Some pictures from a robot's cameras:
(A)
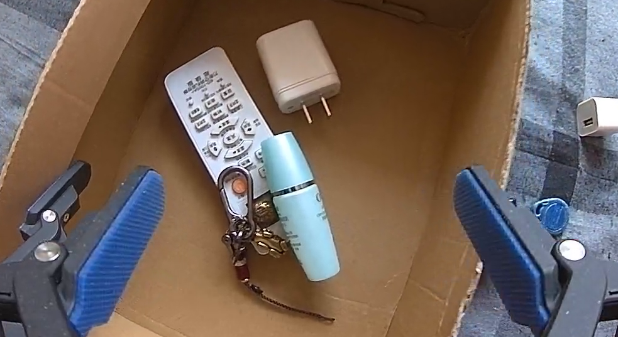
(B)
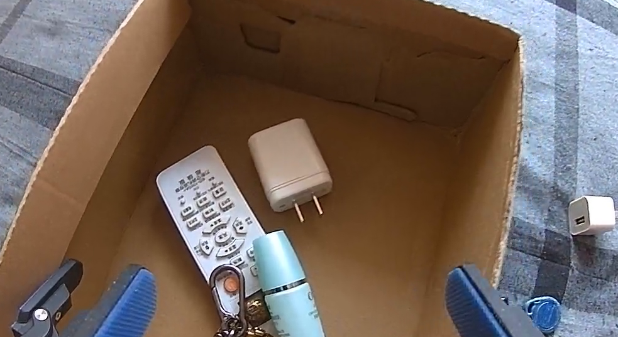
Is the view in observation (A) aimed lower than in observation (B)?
Yes
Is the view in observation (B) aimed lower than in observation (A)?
No
